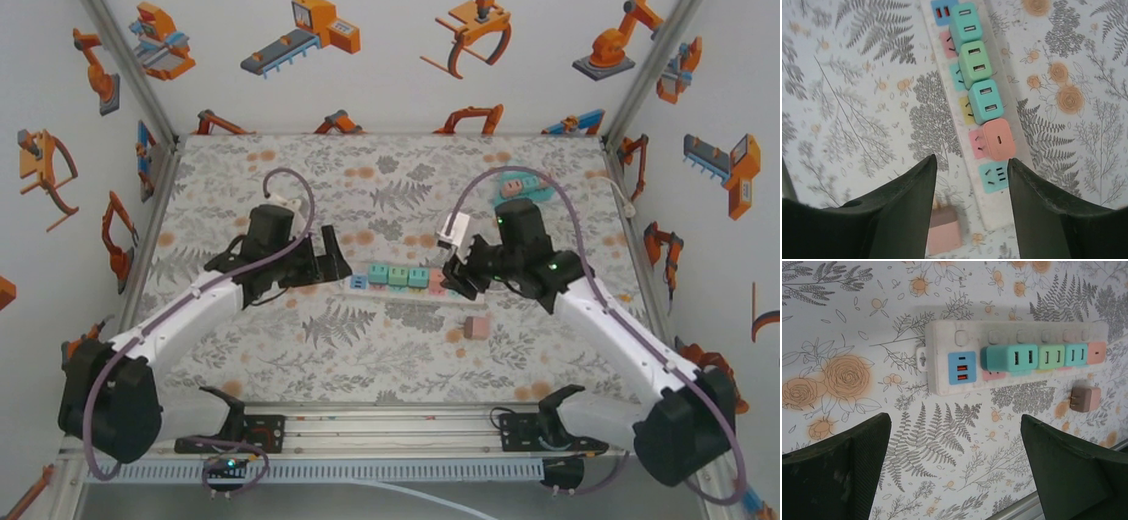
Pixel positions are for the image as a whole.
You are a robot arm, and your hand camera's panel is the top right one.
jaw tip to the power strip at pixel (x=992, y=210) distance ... 6 inches
